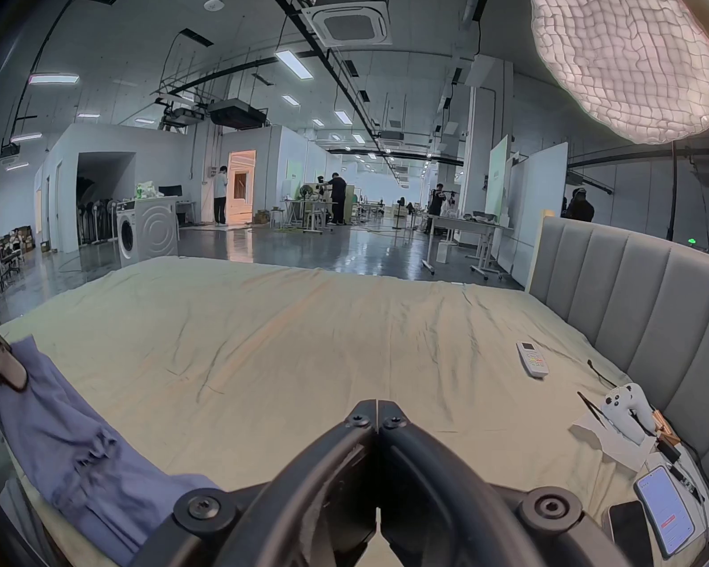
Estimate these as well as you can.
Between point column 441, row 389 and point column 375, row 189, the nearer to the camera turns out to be point column 441, row 389.
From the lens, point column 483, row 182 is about 5.04 m away.
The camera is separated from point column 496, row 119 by 4.54 m.
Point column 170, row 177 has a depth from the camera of 5.81 m.
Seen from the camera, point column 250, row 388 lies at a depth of 0.37 m.
